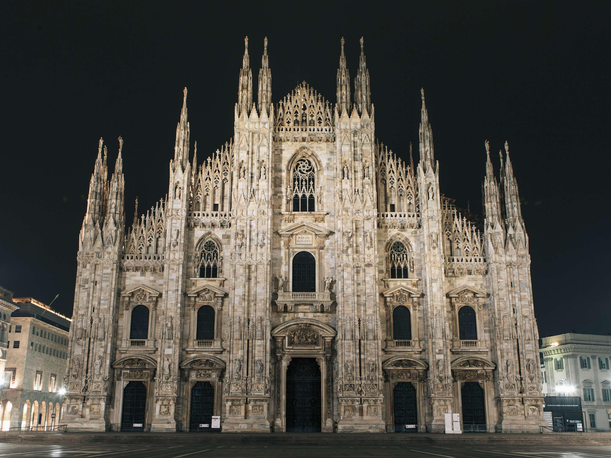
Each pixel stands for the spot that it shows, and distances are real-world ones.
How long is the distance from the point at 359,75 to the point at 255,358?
24037 millimetres

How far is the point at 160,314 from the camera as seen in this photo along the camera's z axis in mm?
45083

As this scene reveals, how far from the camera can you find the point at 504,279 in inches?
1803

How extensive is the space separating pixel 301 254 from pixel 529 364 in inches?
706

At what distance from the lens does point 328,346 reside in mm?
44493

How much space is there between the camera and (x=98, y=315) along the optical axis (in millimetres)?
43996

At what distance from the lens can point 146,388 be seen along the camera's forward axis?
143ft

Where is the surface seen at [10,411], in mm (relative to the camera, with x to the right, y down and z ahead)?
(-33881, 20910, 71820)

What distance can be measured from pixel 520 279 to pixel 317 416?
1774 centimetres

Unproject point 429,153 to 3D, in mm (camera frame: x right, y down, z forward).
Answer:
(9555, -5864, 48507)

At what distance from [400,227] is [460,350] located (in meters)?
10.0

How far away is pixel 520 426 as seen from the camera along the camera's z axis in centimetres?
4278

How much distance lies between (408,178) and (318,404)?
727 inches

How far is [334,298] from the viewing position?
45.4m

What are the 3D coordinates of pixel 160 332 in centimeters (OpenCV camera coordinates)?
(-1013, 723, 4380)

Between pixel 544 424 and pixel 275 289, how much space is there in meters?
20.9

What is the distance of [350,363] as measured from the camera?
4328 cm

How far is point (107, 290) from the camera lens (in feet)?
146
